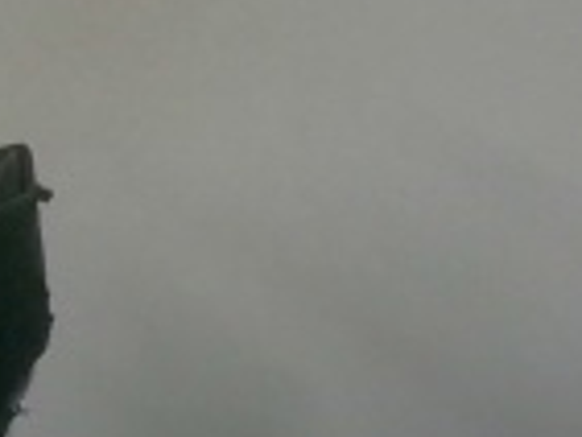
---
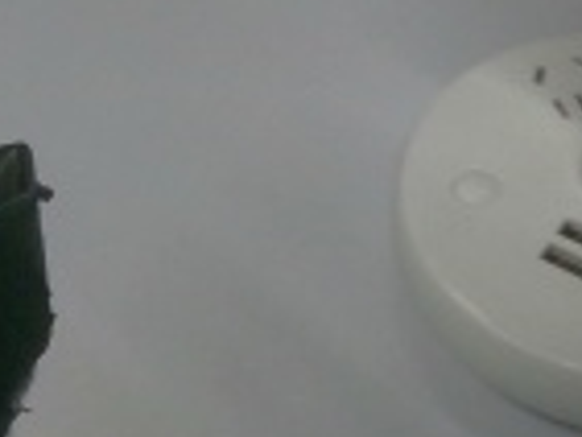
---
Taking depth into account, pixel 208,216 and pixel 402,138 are 2.5 inches apart.
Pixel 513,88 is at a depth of 9.6 inches.
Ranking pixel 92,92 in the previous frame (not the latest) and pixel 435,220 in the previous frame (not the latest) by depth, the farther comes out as pixel 92,92 in the previous frame (not the latest).
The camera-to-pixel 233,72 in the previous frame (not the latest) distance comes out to 8.2 inches.
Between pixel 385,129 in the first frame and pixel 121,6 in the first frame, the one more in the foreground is pixel 385,129 in the first frame.
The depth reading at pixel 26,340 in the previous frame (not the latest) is 3.4 inches.
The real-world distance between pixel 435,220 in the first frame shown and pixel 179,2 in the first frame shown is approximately 3.7 inches.
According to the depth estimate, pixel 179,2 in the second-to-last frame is 8.9 inches from the camera.
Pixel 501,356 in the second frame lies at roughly 7.9 inches from the camera.
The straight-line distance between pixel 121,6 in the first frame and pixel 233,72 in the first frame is 1.6 inches.
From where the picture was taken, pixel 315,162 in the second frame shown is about 10.9 inches away.
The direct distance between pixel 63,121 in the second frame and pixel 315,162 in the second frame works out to 3.5 inches.
